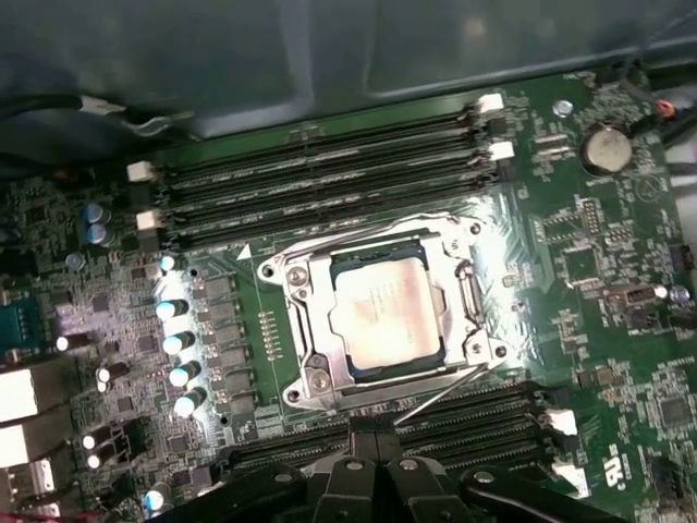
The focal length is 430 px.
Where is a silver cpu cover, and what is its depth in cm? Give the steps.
Pixel: (388, 313)
Edge pixels: (292, 331), (478, 292)
Size in pixels = sqrt((478 - 292)^2 + (331 - 292)^2) = 190 px
True size ≈ 8.3 cm
Distance = focal length * true size / size in pixels = 430 * 8.3 / 190 = 18.8 cm
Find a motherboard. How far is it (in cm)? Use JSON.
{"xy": [247, 291], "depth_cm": 19.0}
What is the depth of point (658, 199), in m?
0.199
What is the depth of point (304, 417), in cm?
19.0
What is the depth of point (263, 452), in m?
0.186
